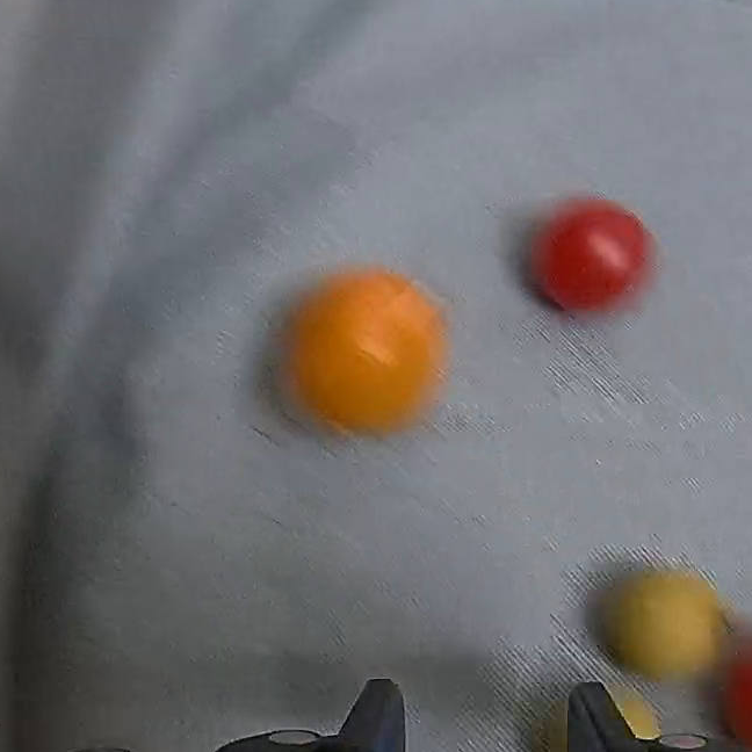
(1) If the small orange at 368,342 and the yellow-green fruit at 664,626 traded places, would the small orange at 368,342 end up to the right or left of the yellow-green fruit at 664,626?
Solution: right
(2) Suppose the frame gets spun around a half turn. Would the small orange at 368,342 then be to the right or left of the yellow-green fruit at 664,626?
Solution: right
